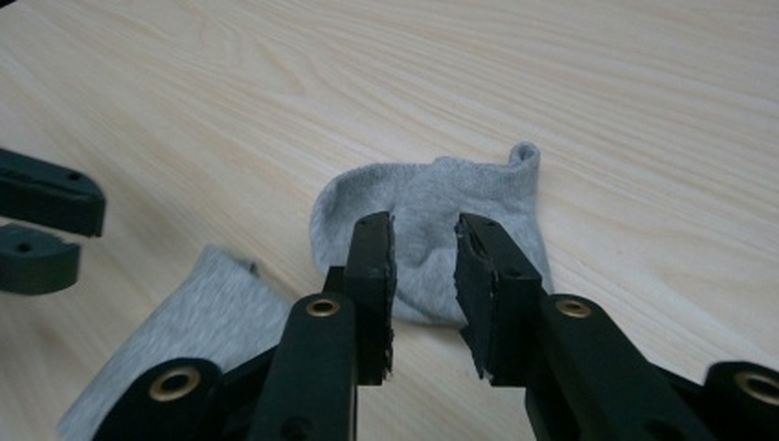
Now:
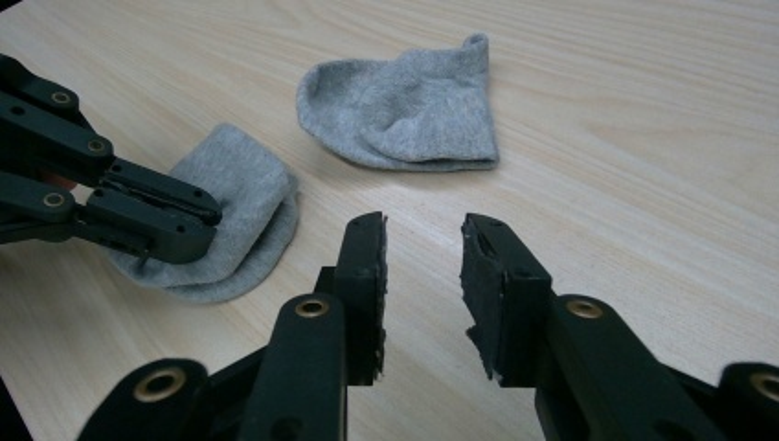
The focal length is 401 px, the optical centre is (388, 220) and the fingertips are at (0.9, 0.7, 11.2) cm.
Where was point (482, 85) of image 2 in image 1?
[532, 210]
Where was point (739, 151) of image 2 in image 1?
out of view
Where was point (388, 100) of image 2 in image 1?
[422, 229]
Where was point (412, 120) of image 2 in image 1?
[449, 251]
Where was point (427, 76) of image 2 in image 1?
[467, 195]
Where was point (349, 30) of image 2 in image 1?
[364, 104]
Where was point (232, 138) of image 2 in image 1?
[231, 279]
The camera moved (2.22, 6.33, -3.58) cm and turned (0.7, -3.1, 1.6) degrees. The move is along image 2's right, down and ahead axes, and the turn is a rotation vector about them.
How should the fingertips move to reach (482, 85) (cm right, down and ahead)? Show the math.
Match in image 1: (532, 210)
Lens distortion: small
With the camera's turn undone = (532, 210) rotated by (-0.7, 3.1, -1.6) degrees = (557, 210)
Shift in y = 210 − 85 = 125 px
Pixels from centre = 210 − 220 = -10 px
Depth = (focal length × move down − pixels from centre × move ahead) ÷ shift = (401 × 6.33 − (-10) × (-3.58)) ÷ 125 = (2538.33 − 35.8) ÷ 125 = 2502.53 ÷ 125 = 20.0 cm
Right of the camera = (x − centre x) × depth ÷ focal length = (482 − 388) × 20.0 ÷ 401 = 4.7 cm
Down from the camera = (y − centre y) × depth ÷ focal length = (85 − 220) × 20.0 ÷ 401 = -6.7 cm
Offset = (right, down, depth) − fingertips = (4.7, -6.7, 20.0) − (0.9, 0.7, 11.2) = (3.8, -7.4, 8.8) cm
Between the fingers? no
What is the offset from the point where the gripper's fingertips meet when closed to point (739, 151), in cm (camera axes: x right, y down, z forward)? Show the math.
Match in image 1: out of view, so can't triangulate
Estimated depth ≈ 16.8 cm
Right of the camera ≈ 14.9 cm
Down from the camera ≈ -2.9 cm
Offset = (right, down, depth) − fingertips = (14.9, -2.9, 16.8) − (0.9, 0.7, 11.2) = (14.0, -3.6, 5.6) cm
Between the fingers? no
